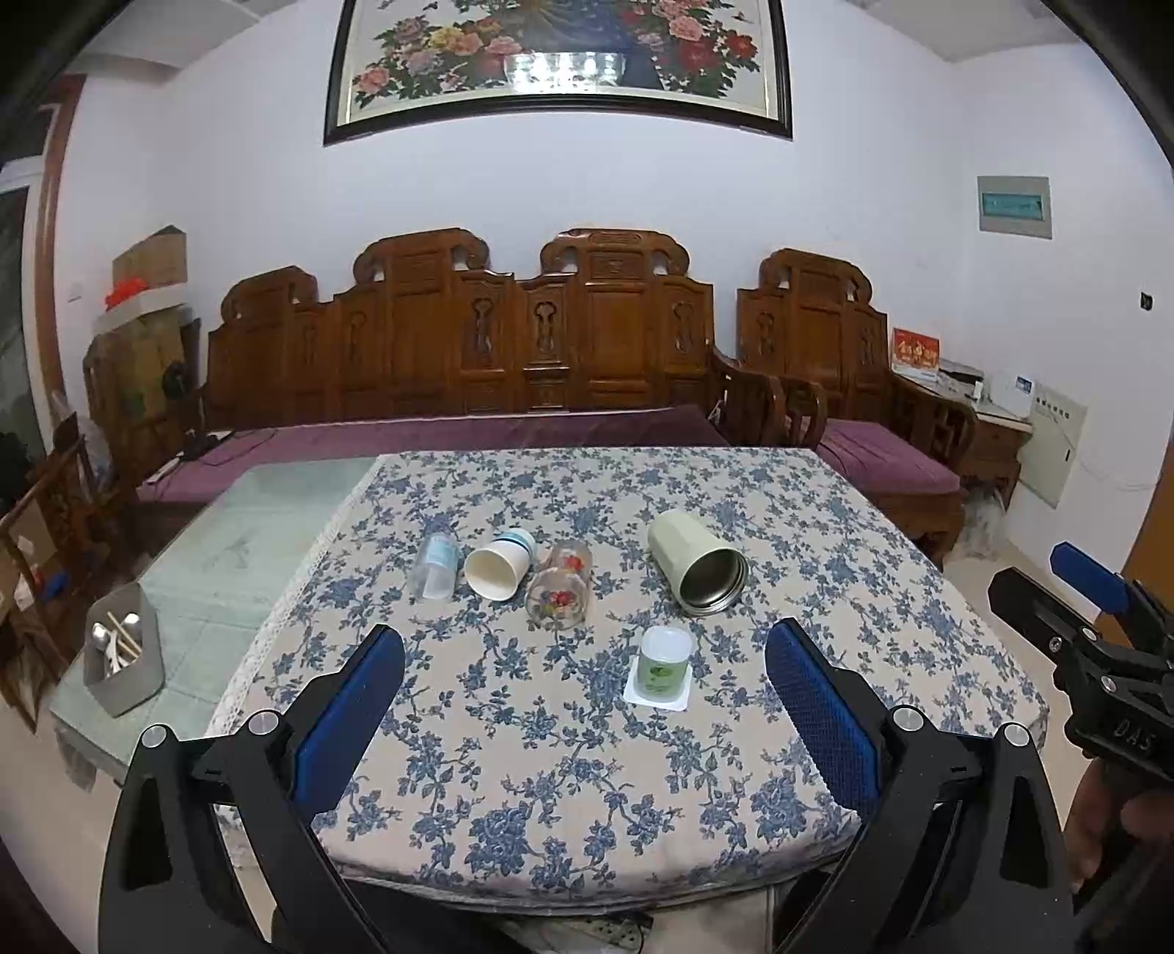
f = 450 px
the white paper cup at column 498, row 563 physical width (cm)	6.4
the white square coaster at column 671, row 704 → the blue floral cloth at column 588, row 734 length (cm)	8.7
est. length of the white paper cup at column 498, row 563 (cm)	9.9
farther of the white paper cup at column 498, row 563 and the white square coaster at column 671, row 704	white paper cup
